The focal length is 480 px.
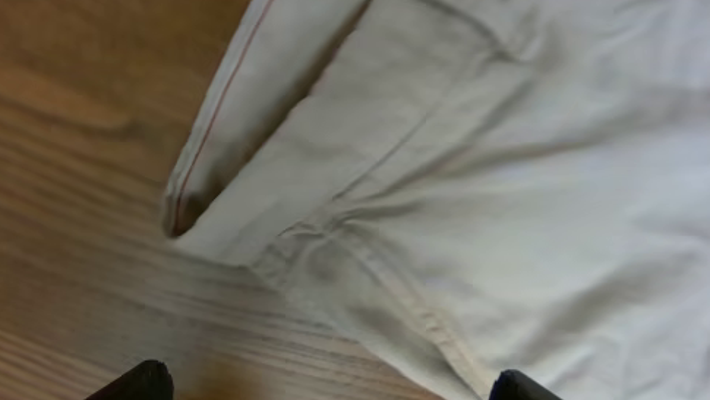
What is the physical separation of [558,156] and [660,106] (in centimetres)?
4.5

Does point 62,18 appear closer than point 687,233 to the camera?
Yes

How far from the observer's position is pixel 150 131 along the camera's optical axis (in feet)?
0.629

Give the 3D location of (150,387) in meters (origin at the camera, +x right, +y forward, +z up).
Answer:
(-0.037, 0.082, -0.034)

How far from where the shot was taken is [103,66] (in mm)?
184

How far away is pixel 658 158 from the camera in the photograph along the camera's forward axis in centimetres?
20.8

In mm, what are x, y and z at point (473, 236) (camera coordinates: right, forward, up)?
(52, 211, -16)

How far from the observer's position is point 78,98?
7.34 inches

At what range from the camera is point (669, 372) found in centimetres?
22.2

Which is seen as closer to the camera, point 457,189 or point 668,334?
point 457,189

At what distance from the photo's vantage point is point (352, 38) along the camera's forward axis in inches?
7.38

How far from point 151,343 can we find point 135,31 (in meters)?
0.138

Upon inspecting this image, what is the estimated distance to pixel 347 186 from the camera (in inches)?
7.71

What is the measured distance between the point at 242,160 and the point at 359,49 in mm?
65

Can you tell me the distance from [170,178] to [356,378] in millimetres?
128

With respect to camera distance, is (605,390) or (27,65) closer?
(27,65)

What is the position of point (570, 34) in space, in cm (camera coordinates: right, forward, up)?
(8.4, 19.2, 6.5)

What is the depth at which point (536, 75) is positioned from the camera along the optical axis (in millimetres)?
196

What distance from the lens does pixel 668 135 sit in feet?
0.675

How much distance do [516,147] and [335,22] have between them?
90 mm

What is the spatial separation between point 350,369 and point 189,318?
0.264ft
